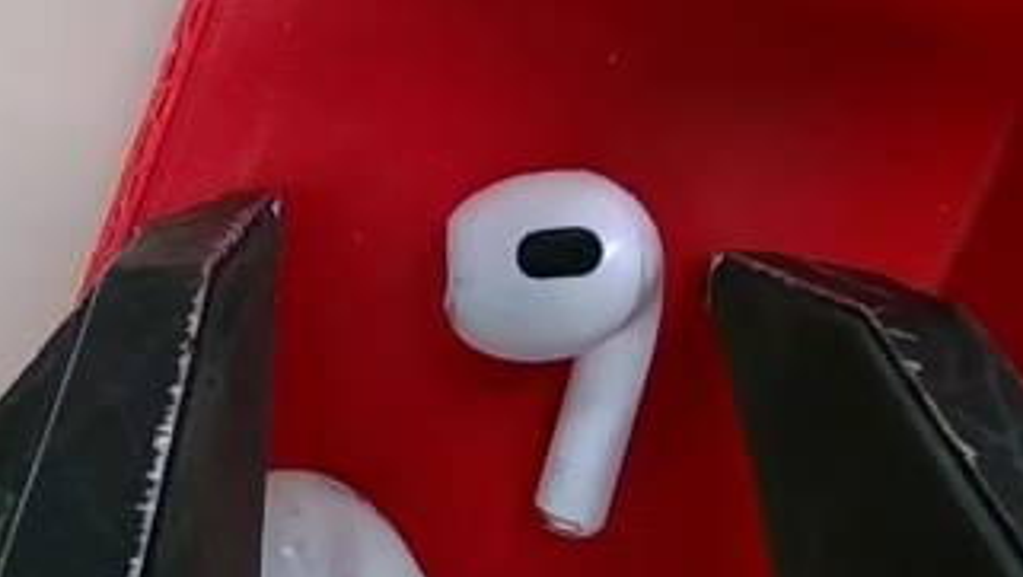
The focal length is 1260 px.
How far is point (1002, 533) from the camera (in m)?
0.063
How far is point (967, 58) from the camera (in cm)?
11.2
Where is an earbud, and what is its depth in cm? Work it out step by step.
Pixel: (549, 250)
Opposite edges: (554, 173), (554, 527)
Span in the image = 527 - 173 = 354 px
True span ≈ 3.1 cm
Distance from the camera = focal length · true span / span in the image = 1260 · 3.1 / 354 = 11.0 cm
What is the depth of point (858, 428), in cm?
7.6
